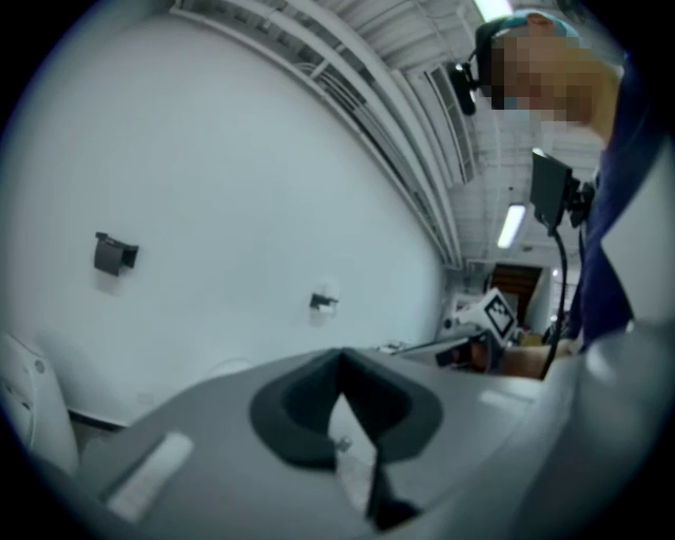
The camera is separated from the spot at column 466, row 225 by 236.7 centimetres.
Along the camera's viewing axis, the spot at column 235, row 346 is 69.7 centimetres out.
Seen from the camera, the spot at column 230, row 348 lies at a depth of 67.7 centimetres.
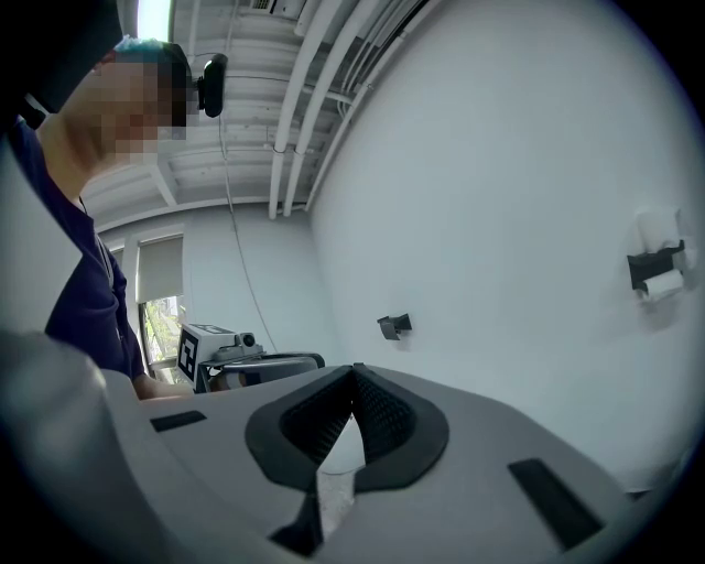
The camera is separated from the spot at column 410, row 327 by 89.2 centimetres.
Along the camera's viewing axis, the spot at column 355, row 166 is 106.7 centimetres out.
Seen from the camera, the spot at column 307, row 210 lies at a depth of 201.6 centimetres.
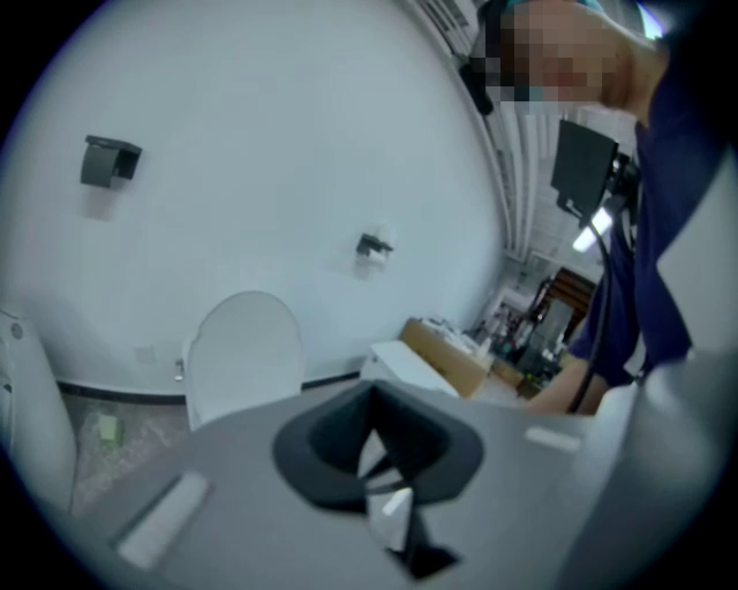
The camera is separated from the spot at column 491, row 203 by 179.5 centimetres.
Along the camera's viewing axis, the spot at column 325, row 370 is 113.6 centimetres out.
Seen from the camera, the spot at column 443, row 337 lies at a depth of 143.1 centimetres.
